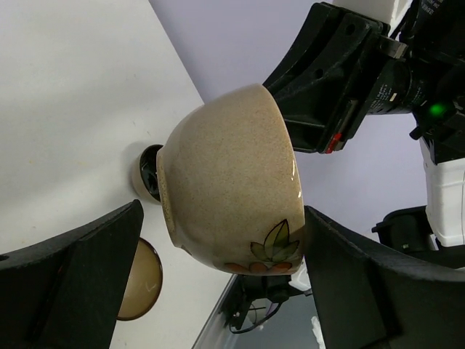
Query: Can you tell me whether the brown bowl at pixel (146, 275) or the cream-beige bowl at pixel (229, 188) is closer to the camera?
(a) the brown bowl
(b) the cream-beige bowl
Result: b
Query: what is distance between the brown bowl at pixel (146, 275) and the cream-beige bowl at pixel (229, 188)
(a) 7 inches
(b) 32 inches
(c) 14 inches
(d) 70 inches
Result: c
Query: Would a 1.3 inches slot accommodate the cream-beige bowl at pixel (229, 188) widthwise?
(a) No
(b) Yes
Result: a
